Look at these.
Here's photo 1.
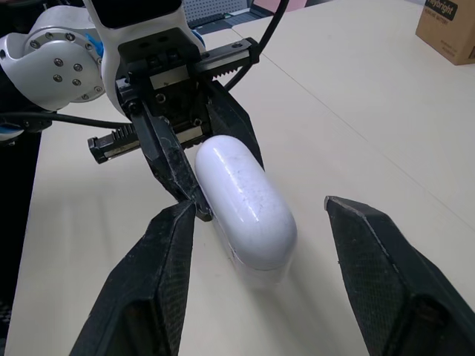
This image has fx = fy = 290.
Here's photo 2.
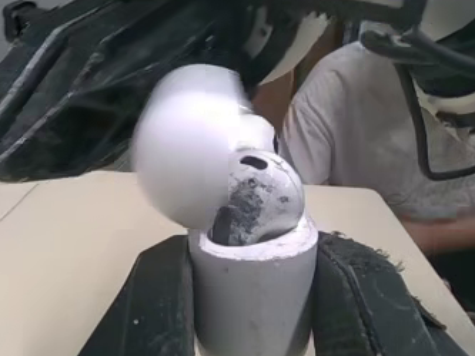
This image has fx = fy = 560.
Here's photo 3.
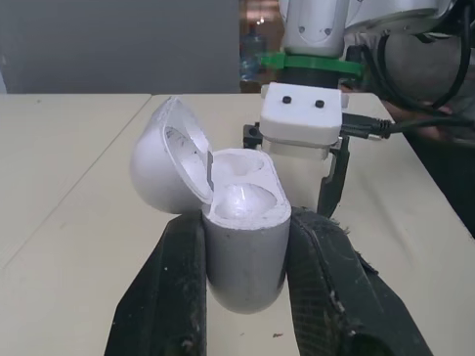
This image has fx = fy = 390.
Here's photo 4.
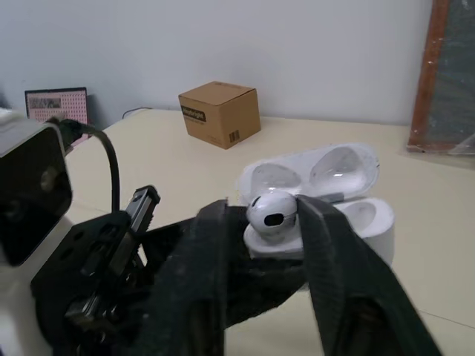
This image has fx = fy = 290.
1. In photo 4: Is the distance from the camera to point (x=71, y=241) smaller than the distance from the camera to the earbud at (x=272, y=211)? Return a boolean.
false
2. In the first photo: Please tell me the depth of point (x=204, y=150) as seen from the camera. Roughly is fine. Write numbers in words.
eleven centimetres
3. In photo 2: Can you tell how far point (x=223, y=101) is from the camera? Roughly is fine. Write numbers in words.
nine centimetres
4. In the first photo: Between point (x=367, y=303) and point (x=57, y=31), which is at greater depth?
point (x=57, y=31)
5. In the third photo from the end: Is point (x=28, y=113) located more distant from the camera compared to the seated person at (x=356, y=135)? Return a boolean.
false
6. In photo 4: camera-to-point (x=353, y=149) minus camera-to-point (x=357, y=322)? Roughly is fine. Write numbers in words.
four centimetres
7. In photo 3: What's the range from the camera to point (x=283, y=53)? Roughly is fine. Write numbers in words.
twenty-eight centimetres
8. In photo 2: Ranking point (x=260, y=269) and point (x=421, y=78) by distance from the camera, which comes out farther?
point (x=421, y=78)
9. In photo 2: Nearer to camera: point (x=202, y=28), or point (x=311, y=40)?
point (x=202, y=28)
